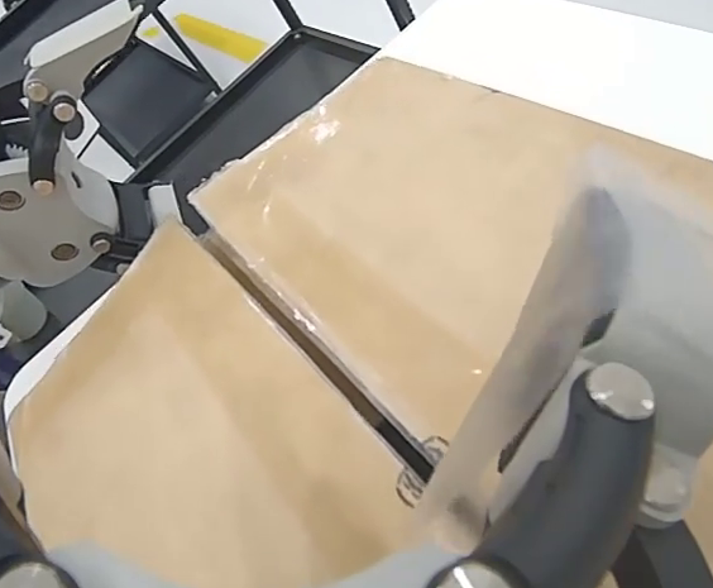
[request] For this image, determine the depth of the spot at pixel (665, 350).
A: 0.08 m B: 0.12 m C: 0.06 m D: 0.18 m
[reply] A
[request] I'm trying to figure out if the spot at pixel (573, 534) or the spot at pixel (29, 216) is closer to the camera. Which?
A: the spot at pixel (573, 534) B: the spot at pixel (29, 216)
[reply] A
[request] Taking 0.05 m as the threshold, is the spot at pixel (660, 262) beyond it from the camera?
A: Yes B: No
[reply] A
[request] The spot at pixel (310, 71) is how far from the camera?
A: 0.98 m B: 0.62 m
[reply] A
